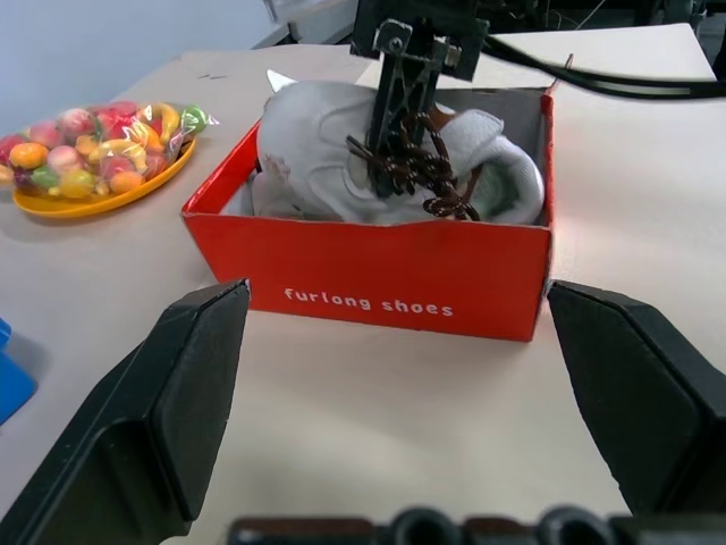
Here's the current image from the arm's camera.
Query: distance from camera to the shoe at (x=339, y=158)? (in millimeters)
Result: 243
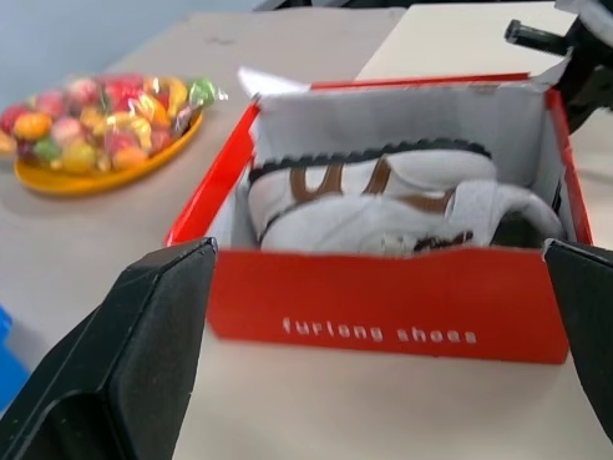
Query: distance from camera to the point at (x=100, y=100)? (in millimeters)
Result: 477
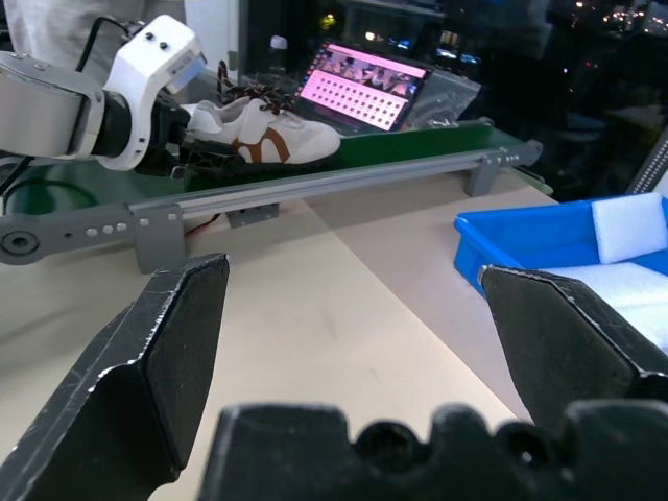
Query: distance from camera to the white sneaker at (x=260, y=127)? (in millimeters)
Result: 397
